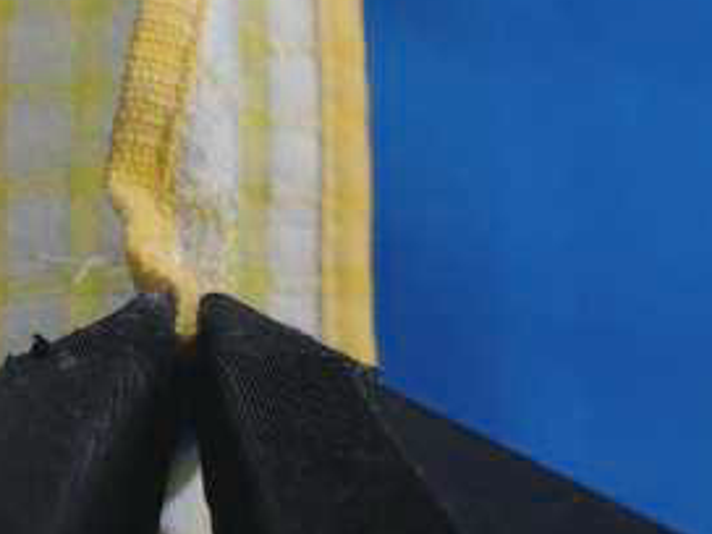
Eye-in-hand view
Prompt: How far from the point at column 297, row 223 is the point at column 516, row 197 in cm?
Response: approx. 4.1 centimeters

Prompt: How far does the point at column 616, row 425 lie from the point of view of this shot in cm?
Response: approx. 25.2 centimeters

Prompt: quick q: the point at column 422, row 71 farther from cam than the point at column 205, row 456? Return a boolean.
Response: true

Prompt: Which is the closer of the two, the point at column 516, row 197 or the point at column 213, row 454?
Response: the point at column 213, row 454

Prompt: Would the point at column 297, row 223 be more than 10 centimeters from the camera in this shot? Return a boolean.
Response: true

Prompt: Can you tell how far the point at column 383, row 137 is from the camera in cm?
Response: approx. 25.5 centimeters

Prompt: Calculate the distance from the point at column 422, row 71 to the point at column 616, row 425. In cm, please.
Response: approx. 6.2 centimeters

